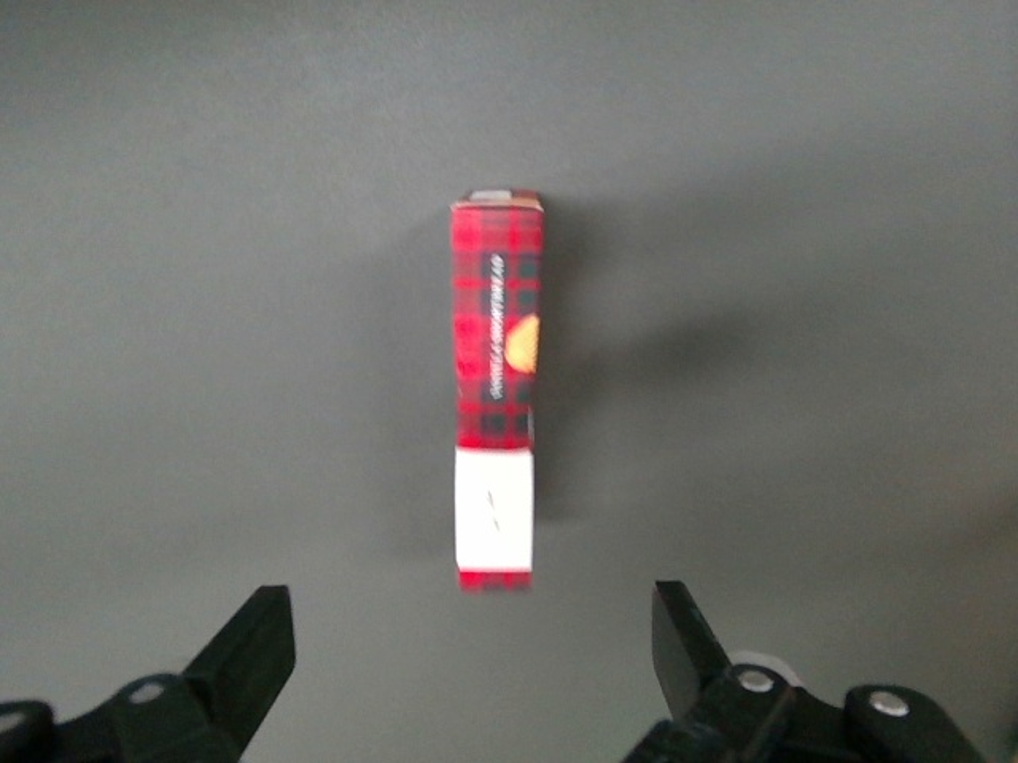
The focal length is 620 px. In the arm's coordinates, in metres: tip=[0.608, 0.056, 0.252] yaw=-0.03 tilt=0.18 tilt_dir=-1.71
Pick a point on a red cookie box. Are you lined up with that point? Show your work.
Red cookie box: at (497, 390)
Going straight down, the gripper lands at: (492, 395)
Error right in the picture ~ 0.002 m
Error up in the picture ~ 0.002 m
Picture right, in the arm's axes = (cos(yaw), sin(yaw)) = (cos(-0.03), sin(-0.03)) = (1.000, -0.030)
Picture up, in the arm's axes = (-sin(yaw), cos(yaw)) = (0.030, 1.000)
Move = error right * picture right + error up * picture up = 0.002 * (1.000, -0.030) + 0.002 * (0.030, 1.000) = (0.002, 0.002) m
Target = tip + move = (0.608, 0.056) + (0.002, 0.002) = (0.610, 0.058) m
Length of the move = sqrt(0.002**2 + 0.002**2) = 0.003 m
Lined up (within 0.02 m)? 0.003 < 0.02, so yes
